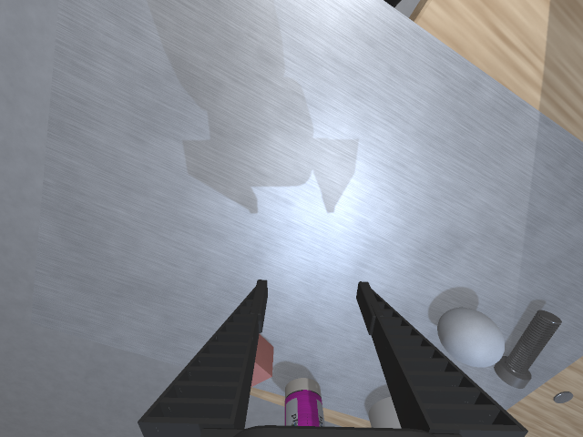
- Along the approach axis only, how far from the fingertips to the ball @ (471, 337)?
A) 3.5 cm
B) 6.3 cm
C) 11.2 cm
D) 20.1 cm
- A
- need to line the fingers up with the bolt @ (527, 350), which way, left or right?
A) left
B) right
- B
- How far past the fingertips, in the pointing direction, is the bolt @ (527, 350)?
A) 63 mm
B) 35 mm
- A
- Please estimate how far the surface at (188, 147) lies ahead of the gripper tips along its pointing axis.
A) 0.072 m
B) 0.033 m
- A
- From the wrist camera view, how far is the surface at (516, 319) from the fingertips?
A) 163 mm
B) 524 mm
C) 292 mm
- C
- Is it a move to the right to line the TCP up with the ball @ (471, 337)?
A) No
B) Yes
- B
